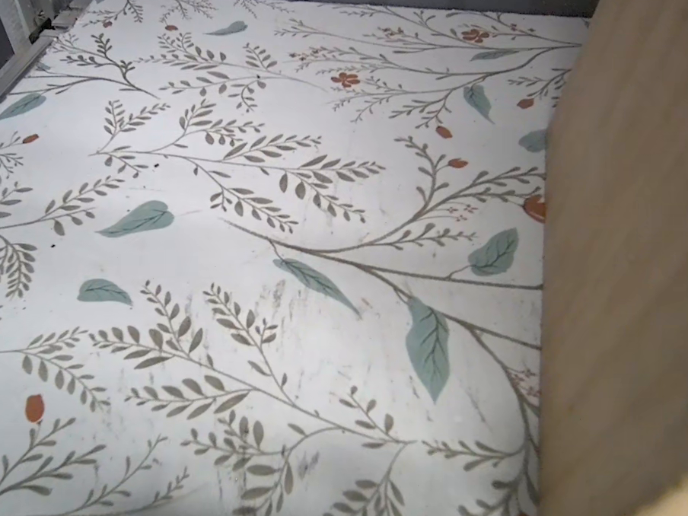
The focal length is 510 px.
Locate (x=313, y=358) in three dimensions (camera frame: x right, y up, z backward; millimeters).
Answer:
(-11, -33, -175)

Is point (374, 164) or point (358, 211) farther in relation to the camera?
point (374, 164)

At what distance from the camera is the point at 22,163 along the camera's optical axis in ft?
0.774

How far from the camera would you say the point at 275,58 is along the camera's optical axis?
1.020ft

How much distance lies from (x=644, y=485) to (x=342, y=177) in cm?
16.6

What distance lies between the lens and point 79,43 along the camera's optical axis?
12.31 inches

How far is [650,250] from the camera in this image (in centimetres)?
12.7

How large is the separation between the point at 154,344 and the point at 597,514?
0.138 m

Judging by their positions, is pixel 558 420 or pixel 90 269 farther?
pixel 90 269

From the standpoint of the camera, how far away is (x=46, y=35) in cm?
36.3

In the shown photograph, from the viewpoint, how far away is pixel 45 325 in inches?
6.95

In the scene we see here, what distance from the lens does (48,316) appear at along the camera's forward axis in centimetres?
17.9

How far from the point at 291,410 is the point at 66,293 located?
0.329 feet

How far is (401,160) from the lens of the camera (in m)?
0.252

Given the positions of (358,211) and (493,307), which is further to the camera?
(358,211)

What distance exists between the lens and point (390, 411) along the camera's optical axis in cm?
16.5

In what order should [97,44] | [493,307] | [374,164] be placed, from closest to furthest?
1. [493,307]
2. [374,164]
3. [97,44]

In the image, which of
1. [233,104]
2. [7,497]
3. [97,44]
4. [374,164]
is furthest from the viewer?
[97,44]

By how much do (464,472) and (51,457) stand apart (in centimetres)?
12.7

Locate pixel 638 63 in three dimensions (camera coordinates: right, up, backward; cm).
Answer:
(8.2, 5.1, -16.3)

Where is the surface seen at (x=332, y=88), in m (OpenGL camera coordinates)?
(-0.008, 0.086, -0.292)
